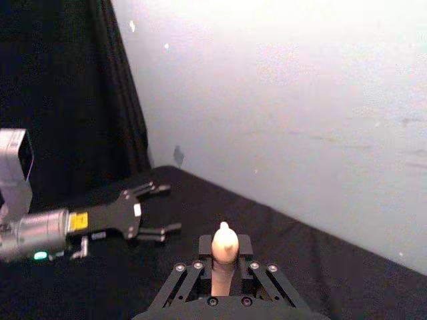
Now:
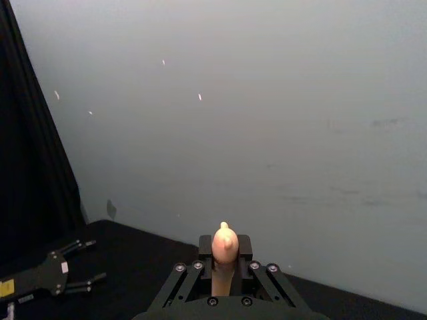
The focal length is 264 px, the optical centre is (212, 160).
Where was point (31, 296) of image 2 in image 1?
[104, 234]
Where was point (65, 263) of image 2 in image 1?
[138, 205]
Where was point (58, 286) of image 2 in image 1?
[130, 229]
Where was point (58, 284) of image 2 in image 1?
[130, 227]
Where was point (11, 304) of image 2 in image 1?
[85, 238]
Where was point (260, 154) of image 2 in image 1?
[396, 103]
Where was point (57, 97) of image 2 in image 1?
[132, 30]
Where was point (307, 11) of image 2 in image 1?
out of view
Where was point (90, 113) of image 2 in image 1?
[166, 46]
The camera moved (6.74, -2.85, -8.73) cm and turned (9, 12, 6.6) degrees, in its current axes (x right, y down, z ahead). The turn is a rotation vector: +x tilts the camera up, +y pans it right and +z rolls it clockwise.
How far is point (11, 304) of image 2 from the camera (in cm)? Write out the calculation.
In image 1: (85, 238)
Lens distortion: small
Without the rotation = (85, 238) rotated by (-9, -12, -6.6) degrees = (10, 322)
Disparity in y = 322 - 304 = 18 px
Pixels from centre = 322 - 160 = 162 px
Depth = (focal length · move down - pixels from centre · move ahead) / disparity = (264 · (-2.85) - 162 · (-8.73)) / 18 = (-752.4 - (-1414.26)) / 18 = 661.86 / 18 = 36.8 cm
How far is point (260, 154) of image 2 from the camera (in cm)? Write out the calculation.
In image 1: (396, 103)
Lens distortion: small
Without the rotation = (396, 103) rotated by (-9, -12, -6.6) degrees = (316, 134)
Disparity in x = 316 - 260 = 56 px
Pixels from centre = 316 - 212 = 104 px
Depth = (focal length · move right - pixels from centre · move ahead) / disparity = (264 · 6.74 - 104 · (-8.73)) / 56 = (1779.36 - (-907.92)) / 56 = 2687.28 / 56 = 48.0 cm
